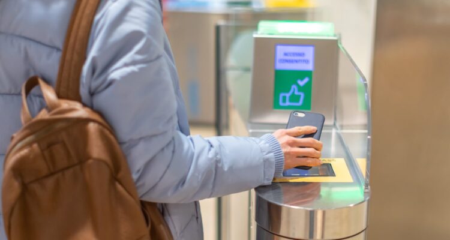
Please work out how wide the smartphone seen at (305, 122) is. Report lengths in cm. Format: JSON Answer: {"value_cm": 7}
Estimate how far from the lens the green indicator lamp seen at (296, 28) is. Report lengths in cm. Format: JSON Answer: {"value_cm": 212}
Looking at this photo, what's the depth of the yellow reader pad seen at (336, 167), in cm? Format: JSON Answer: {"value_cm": 186}
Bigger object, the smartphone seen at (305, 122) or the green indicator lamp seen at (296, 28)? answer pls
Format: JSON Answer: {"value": "green indicator lamp"}
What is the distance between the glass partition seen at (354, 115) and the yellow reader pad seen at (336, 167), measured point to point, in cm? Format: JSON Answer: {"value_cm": 22}
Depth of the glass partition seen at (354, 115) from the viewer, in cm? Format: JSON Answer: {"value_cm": 205}
